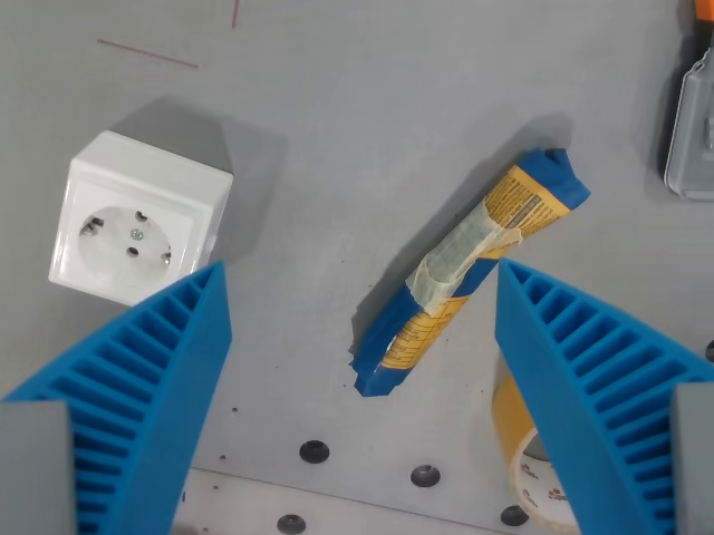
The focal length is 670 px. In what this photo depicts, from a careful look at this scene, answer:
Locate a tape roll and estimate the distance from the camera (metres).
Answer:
(523, 445), 0.347 metres

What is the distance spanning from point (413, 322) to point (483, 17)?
0.14m

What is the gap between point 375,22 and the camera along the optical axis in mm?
302

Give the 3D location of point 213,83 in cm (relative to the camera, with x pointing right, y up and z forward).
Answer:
(-6.8, 8.9, 31.4)

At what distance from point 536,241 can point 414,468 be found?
0.16 meters

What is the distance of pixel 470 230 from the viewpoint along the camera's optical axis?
12.48 inches

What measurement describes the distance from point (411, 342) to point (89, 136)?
0.18 metres

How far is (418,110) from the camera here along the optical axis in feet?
1.05

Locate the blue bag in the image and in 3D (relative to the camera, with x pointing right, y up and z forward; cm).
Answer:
[469, 272], at (5.2, 0.1, 32.4)

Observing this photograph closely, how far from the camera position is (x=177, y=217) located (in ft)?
0.95

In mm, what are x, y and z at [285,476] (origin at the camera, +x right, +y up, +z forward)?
(-47, -126, 419)

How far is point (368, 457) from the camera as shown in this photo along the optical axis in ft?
1.35

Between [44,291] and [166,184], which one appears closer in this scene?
[166,184]

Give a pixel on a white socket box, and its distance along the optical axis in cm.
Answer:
(133, 219), 30.7 cm

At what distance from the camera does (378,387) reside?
1.155 feet

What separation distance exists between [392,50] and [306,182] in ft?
0.24

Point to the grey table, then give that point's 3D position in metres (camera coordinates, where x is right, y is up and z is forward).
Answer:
(335, 146), at (-0.012, 0.062, 0.327)

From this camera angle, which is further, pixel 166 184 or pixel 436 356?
pixel 436 356

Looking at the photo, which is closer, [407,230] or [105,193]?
[105,193]

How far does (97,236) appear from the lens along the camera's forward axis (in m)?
0.31

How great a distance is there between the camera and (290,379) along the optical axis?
387 mm
